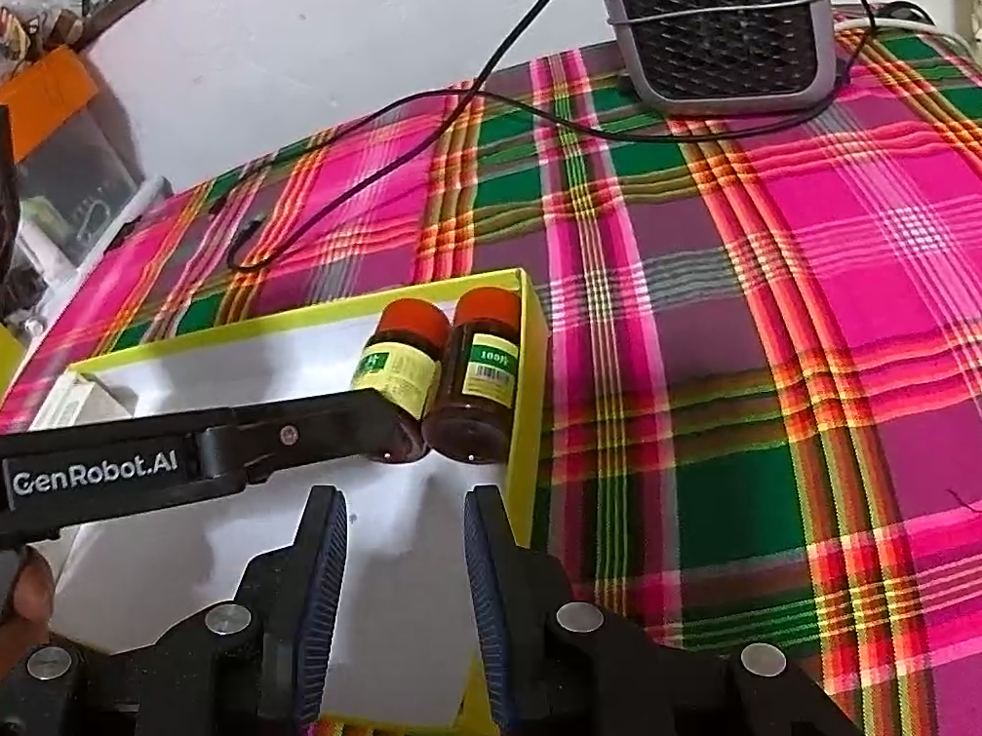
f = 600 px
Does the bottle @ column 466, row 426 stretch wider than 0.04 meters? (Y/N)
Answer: N
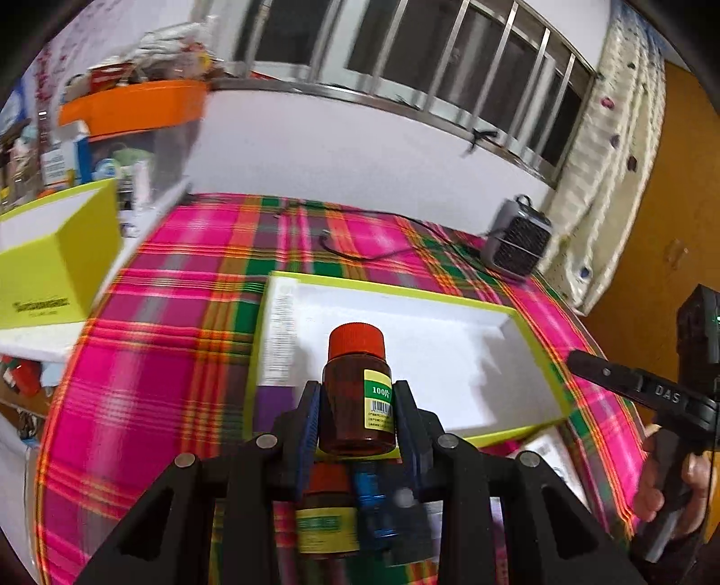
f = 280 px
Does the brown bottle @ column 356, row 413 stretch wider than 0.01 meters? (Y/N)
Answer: Y
